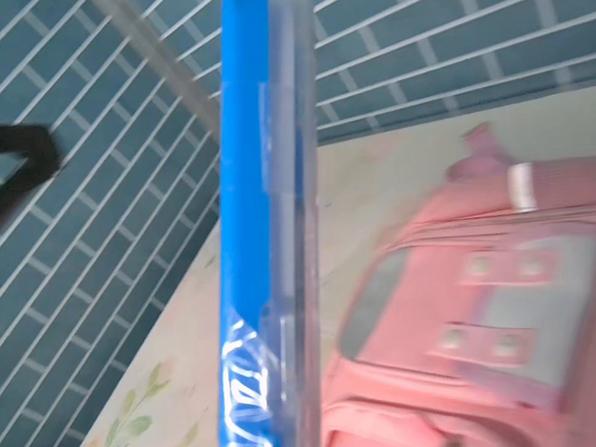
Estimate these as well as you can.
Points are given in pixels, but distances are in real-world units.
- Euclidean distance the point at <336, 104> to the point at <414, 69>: 14.1 centimetres
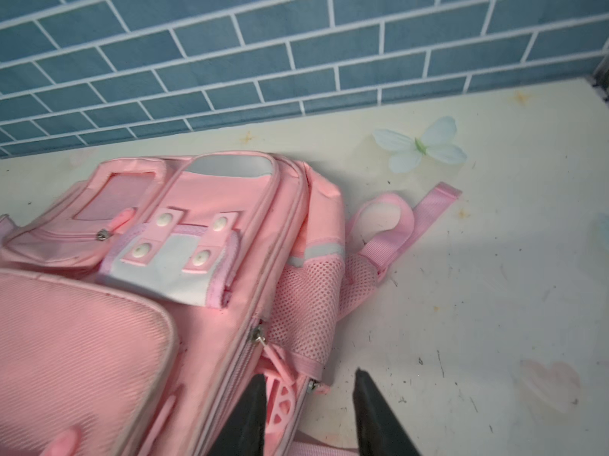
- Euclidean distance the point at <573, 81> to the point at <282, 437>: 52.2 centimetres
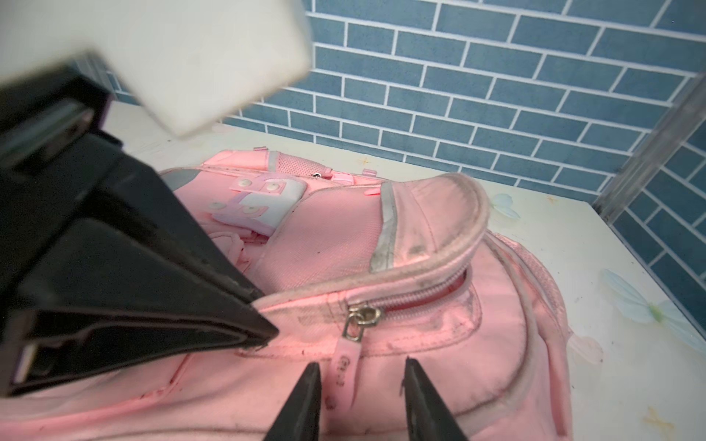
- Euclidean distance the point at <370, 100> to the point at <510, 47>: 24.9 centimetres
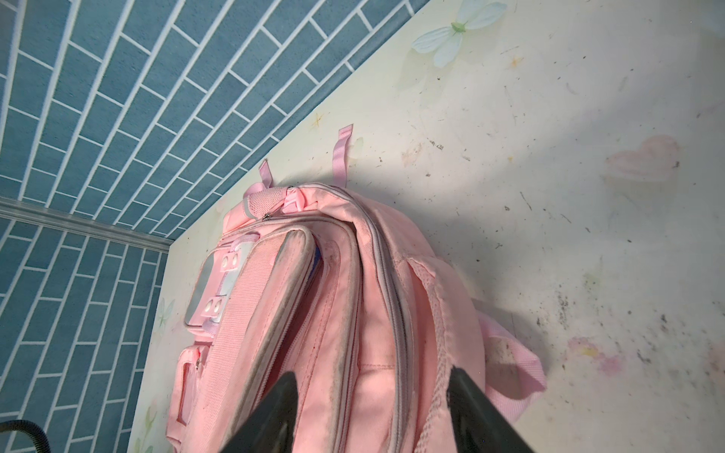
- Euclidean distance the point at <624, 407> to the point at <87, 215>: 103.8 centimetres
